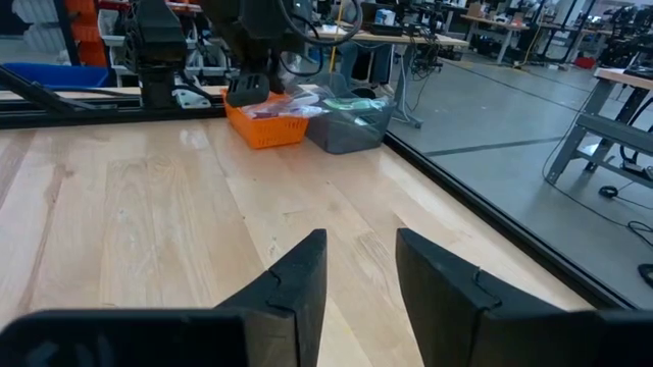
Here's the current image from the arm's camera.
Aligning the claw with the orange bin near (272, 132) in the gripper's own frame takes 4 inches to the left and 2 inches down.
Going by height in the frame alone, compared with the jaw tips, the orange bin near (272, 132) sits higher.
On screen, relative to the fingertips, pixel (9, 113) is higher.
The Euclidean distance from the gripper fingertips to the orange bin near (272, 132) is 17 inches.
